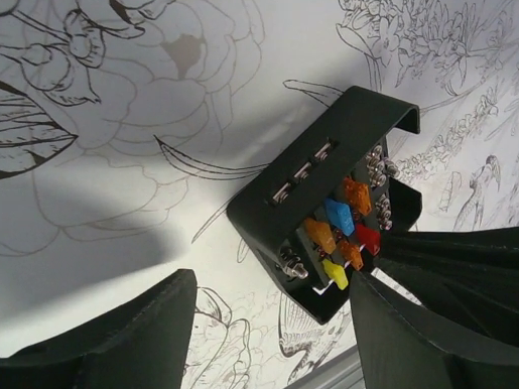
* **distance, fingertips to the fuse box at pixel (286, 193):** 3.5 centimeters.
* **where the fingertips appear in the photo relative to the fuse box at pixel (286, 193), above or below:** Below.
